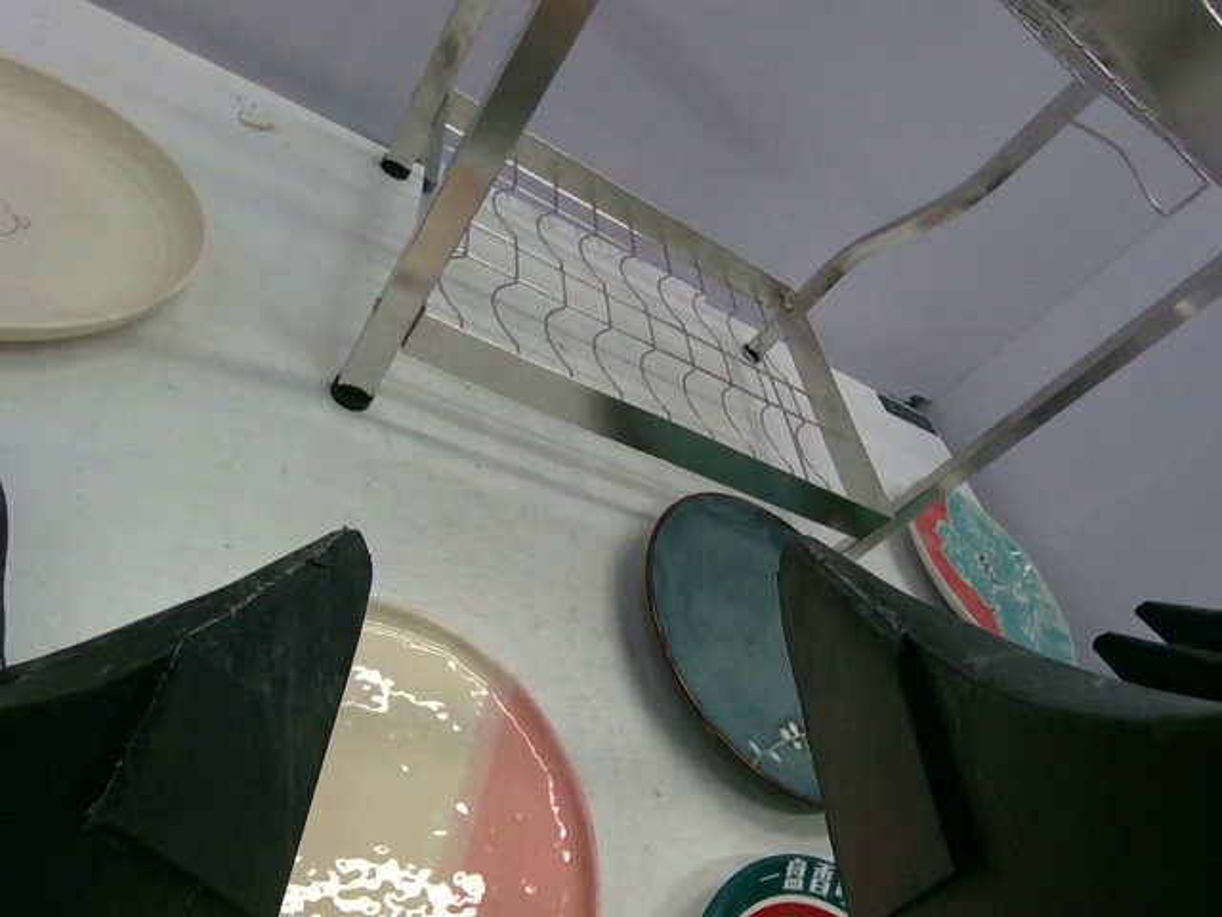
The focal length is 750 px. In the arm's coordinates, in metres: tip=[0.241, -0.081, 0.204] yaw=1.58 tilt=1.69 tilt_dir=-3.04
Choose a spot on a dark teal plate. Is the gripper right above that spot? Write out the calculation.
Dark teal plate: pixel (715, 545)
Going straight down, the gripper lands at: (262, 858)
Gap right in the picture ~ 0.215 m
Gap up in the picture ~ 0.237 m
Picture right, in the arm's axes = (cos(yaw), sin(yaw)) = (cos(1.58), sin(1.58)) = (-0.009, 1.000)
Picture up, in the arm's axes = (-sin(yaw), cos(yaw)) = (-1.000, -0.009)
Move = gap right * picture right + gap up * picture up = 0.215 * (-0.009, 1.000) + 0.237 * (-1.000, -0.009) = (-0.239, 0.213) m
Goal = tip + move = (0.241, -0.081) + (-0.239, 0.213) = (0.002, 0.132) m
Length of the move = sqrt((-0.239)**2 + 0.213**2) = 0.320 m
Lined up (within 0.02 m)? 0.320 >= 0.02, so no
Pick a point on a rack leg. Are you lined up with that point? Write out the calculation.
Rack leg: pixel (422, 276)
Going straight down, the gripper lands at: (262, 858)
Gap right in the picture ~ -0.031 m, ignoring height (the point only appears right of the landing spot because of the viewpoint)
Gap up in the picture ~ 0.232 m
Picture right, in the arm's axes = (cos(yaw), sin(yaw)) = (cos(1.58), sin(1.58)) = (-0.009, 1.000)
Picture up, in the arm's axes = (-sin(yaw), cos(yaw)) = (-1.000, -0.009)
Move = gap right * picture right + gap up * picture up = -0.031 * (-0.009, 1.000) + 0.232 * (-1.000, -0.009) = (-0.232, -0.033) m
Goal = tip + move = (0.241, -0.081) + (-0.232, -0.033) = (0.009, -0.114) m
Length of the move = sqrt((-0.232)**2 + (-0.033)**2) = 0.234 m
Lined up (within 0.02 m)? 0.234 >= 0.02, so no
